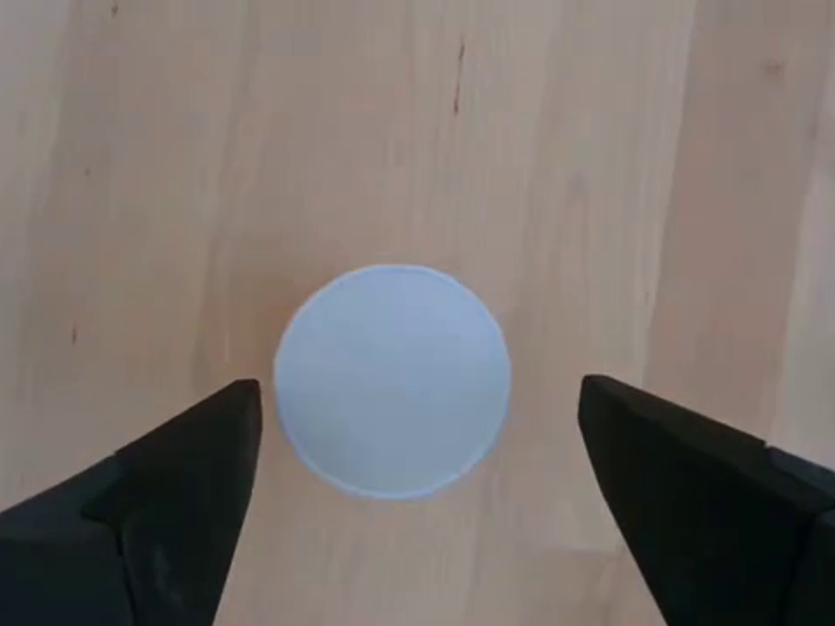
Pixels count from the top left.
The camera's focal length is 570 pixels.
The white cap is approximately 0.04 m in width.
